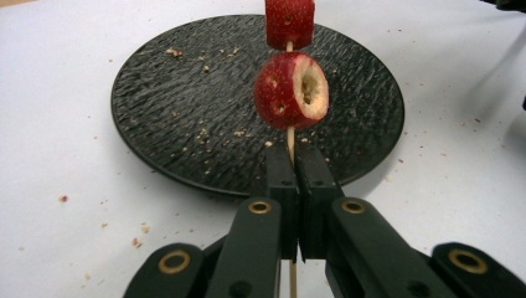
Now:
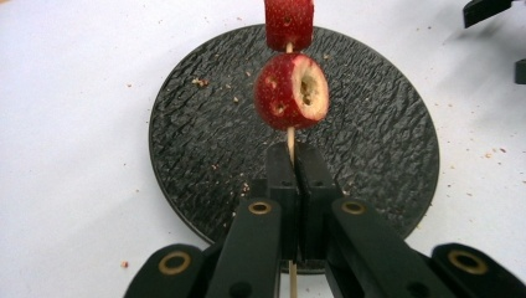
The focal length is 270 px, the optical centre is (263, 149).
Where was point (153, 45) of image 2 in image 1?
[140, 34]
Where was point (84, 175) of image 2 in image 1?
[48, 123]
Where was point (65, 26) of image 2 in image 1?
[64, 19]
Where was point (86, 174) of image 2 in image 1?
[49, 123]
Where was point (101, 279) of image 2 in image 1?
[36, 211]
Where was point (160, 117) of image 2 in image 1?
[130, 71]
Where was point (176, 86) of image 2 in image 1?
[149, 55]
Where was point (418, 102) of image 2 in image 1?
[383, 71]
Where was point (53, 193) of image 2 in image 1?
[12, 136]
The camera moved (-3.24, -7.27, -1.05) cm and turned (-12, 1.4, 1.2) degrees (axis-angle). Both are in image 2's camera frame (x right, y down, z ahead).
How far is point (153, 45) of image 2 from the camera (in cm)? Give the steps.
Same point in image 1: (140, 34)
Lens distortion: small
Corrected for the turn = (140, 34) rotated by (12, -1.4, -1.2) degrees = (113, -39)
Parallax in y = -39 - 45 = -84 px
Pixels from centre = -39 - 149 = -188 px
Depth = (focal length * move down - pixels from centre * move ahead) / parallax = (270 * (-7.27) - (-188) * (-1.05)) / (-84) = (-1962.9 - 197.4) / (-84) = -2160.3 / (-84) = 25.7 cm
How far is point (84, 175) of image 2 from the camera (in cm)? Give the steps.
Same point in image 1: (48, 123)
Lens distortion: small
Corrected for the turn = (48, 123) rotated by (12, -1.4, -1.2) degrees = (26, 68)
Parallax in y = 68 - 175 = -107 px
Pixels from centre = 68 - 149 = -81 px
Depth = (focal length * move down - pixels from centre * move ahead) / parallax = (270 * (-7.27) - (-81) * (-1.05)) / (-107) = (-1962.9 - 85.05) / (-107) = -2047.95 / (-107) = 19.1 cm
